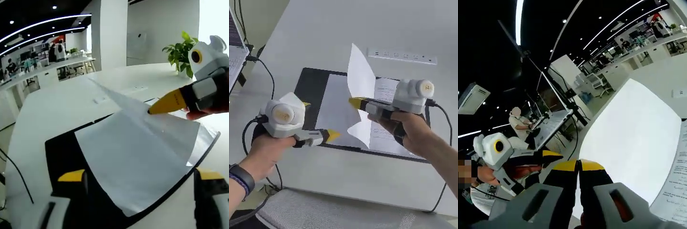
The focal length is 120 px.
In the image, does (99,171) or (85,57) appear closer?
(99,171)

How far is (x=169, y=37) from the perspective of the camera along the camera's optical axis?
216.0 centimetres

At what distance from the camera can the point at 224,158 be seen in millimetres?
197

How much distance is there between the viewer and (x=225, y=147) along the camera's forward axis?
0.737 ft

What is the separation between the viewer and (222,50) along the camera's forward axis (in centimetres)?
11.6

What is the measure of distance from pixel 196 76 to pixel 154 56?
3051mm

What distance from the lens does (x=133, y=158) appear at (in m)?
0.259

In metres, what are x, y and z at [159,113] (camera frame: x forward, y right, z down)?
(0.146, 0.059, -0.001)

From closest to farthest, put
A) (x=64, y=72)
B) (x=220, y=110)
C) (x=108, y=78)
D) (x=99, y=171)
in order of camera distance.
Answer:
1. (x=220, y=110)
2. (x=99, y=171)
3. (x=108, y=78)
4. (x=64, y=72)

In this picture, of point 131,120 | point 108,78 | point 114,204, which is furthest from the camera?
point 108,78

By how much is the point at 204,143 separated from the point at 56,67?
240.7cm

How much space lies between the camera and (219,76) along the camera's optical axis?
0.376 feet

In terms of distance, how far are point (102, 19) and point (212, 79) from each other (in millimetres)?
2914

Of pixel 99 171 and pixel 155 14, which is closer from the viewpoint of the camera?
pixel 99 171

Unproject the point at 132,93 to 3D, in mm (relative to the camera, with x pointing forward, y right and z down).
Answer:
(566, 84, -100)

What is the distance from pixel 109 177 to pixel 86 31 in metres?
7.808

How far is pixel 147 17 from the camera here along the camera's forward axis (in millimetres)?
2379

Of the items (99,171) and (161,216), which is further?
(99,171)

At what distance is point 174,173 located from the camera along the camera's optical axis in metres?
0.207

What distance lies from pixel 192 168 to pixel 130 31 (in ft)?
12.863

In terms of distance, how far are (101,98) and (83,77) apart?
0.488 metres

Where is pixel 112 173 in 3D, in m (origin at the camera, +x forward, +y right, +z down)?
(0.235, -0.009, 0.126)

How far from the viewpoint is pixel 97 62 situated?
2806 millimetres
